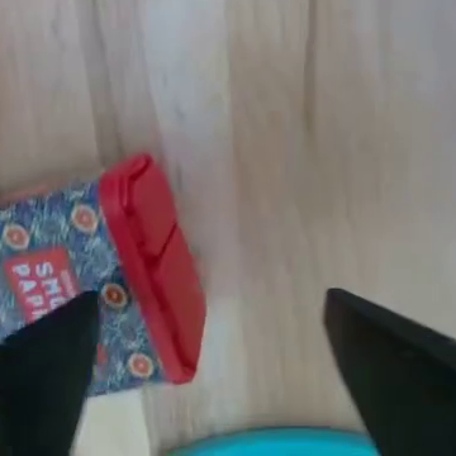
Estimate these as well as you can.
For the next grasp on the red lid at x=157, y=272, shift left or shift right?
left

